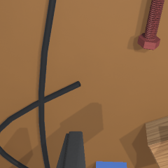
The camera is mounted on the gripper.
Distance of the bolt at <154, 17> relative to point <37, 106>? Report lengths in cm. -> 11.4 centimeters.
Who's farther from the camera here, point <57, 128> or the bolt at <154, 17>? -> Point <57, 128>.
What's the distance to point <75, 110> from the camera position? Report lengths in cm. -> 27.2 centimeters.
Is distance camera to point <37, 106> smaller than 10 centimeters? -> No.
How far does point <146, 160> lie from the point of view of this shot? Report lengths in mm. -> 299 millimeters.
